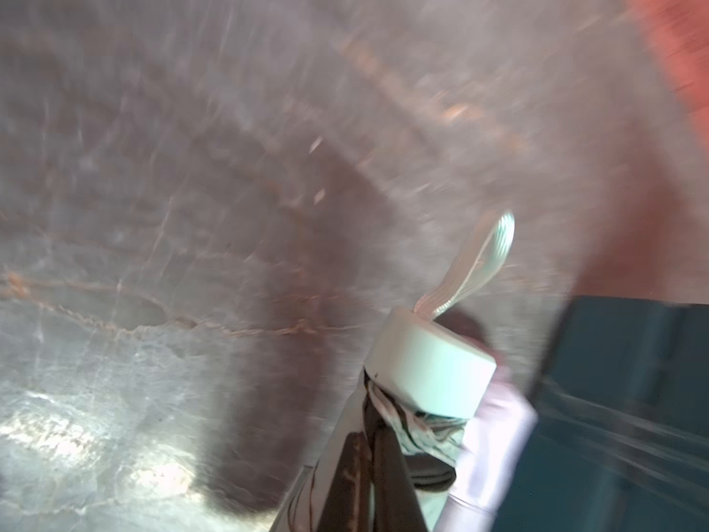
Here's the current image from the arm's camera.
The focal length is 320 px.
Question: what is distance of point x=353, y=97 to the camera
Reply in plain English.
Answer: Point x=353, y=97 sits about 207 mm away.

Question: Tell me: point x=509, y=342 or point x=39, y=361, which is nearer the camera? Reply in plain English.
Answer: Point x=39, y=361, I think.

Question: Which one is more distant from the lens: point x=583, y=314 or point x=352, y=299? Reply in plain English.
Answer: Point x=583, y=314 lies farther out.

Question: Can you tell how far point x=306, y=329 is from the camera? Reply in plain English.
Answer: Point x=306, y=329 sits about 194 mm away.

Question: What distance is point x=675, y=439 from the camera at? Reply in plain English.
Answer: It's 185 mm away.

